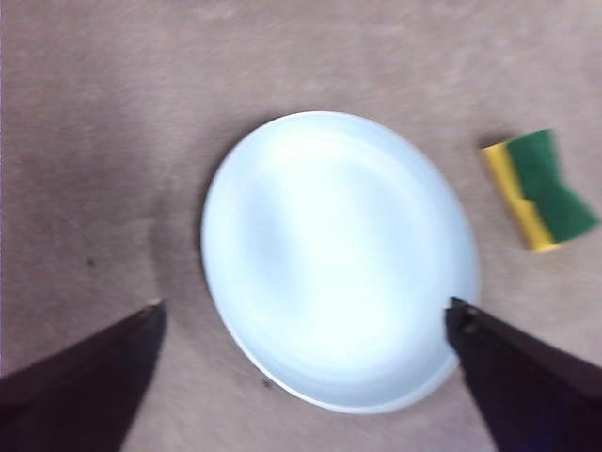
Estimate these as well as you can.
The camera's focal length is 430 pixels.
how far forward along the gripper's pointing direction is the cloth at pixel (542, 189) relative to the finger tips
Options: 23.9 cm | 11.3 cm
23.9 cm
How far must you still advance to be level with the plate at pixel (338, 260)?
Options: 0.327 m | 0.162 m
0.162 m
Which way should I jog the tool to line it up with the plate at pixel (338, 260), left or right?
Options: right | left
right
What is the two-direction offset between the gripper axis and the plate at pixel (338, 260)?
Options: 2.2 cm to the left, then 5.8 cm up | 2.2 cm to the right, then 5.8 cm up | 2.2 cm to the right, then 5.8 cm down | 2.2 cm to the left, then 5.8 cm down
2.2 cm to the right, then 5.8 cm down
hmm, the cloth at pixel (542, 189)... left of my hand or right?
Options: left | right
right
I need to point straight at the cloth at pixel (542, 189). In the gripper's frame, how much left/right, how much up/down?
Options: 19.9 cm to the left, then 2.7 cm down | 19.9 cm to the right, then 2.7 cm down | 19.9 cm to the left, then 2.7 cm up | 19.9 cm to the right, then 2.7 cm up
19.9 cm to the right, then 2.7 cm down
